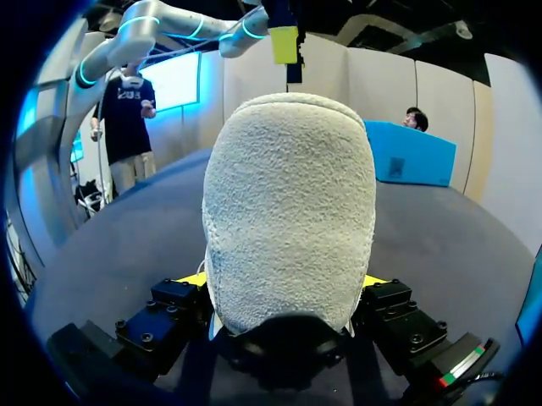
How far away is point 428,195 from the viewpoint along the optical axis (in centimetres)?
30.7

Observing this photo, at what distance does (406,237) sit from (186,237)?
0.267 m

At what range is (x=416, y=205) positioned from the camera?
265mm

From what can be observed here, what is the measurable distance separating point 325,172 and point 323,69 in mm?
1908

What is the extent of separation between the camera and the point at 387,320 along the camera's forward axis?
0.173ft

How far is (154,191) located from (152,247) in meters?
0.224

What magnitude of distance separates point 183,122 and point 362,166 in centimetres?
208.6

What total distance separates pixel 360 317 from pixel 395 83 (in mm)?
2196

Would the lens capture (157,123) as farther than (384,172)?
Yes

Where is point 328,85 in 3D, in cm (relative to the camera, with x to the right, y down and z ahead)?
(45.4, -122.4, 142.1)

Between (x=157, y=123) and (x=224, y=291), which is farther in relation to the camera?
(x=157, y=123)

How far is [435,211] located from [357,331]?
30.6 cm

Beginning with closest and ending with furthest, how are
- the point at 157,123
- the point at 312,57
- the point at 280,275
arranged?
the point at 280,275 → the point at 312,57 → the point at 157,123

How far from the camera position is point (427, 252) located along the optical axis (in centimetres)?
15.3

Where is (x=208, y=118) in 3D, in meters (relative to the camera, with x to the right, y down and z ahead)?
(-0.804, -0.978, 1.656)

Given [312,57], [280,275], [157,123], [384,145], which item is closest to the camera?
[280,275]

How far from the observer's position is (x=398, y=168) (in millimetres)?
354

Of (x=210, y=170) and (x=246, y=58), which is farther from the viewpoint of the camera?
(x=246, y=58)

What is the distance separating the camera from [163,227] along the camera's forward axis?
7.79 inches

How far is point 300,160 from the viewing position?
0.186 feet

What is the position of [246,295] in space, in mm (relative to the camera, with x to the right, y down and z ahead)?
(-13, 32, 58)

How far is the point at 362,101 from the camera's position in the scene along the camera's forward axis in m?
1.511

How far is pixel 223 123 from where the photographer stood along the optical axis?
1.715 m
